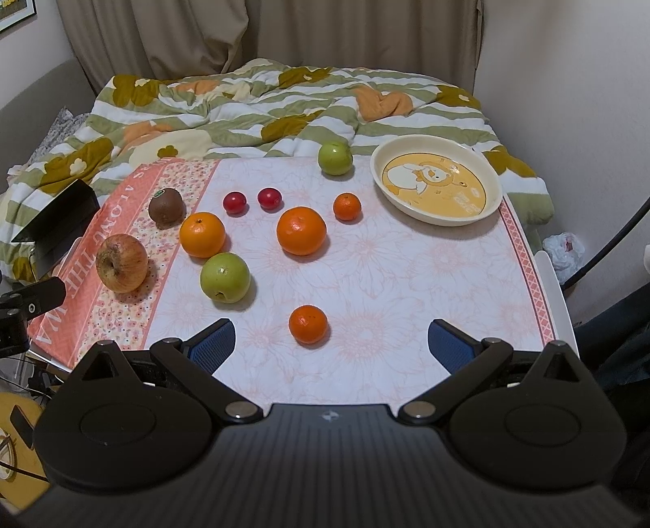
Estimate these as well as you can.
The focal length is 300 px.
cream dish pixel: <437, 185>
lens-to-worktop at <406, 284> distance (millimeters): 334
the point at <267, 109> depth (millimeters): 978
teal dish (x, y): Not in frame.
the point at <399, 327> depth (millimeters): 303
